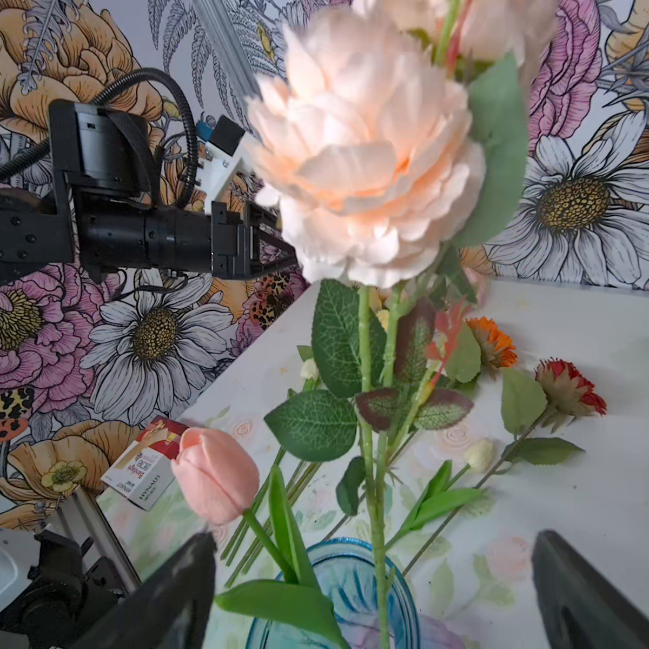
Query: Which direction, right or left, would the salmon-pink tulip @ (215, 467) need to go to end up on the other side of the vase @ (341, 557) as seen by the camera? Return JSON.
Result: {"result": "right"}
Query: If the photo were rotated 90 degrees clockwise, would the vase @ (341, 557) appear above or below the salmon-pink tulip @ (215, 467)? Return JSON.
Result: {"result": "below"}
